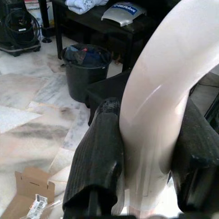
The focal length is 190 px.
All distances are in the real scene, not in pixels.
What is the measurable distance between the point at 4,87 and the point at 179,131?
1.257 m

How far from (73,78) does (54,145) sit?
0.356 metres

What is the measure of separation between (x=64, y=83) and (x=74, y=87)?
213mm

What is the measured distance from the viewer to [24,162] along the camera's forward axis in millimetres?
809

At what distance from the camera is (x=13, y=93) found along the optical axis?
110.1 centimetres

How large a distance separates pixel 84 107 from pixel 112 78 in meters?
0.274

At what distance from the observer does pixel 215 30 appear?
0.056m

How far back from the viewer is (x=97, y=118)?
0.071 metres

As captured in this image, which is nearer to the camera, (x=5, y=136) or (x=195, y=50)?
(x=195, y=50)

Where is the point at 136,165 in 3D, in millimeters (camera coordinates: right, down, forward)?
(10, 20, 68)

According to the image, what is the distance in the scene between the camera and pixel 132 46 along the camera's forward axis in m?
0.953

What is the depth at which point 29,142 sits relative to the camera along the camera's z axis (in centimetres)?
87.5

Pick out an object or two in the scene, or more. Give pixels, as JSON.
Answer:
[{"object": "white dustpan handle", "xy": [164, 91]}]

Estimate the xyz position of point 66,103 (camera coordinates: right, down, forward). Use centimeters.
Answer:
(-24.6, -3.8, 107.9)

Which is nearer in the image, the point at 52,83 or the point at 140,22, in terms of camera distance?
the point at 140,22

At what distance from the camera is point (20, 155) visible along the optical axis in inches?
32.71

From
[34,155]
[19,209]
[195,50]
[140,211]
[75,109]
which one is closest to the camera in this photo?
[195,50]

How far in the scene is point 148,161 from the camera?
0.212 ft
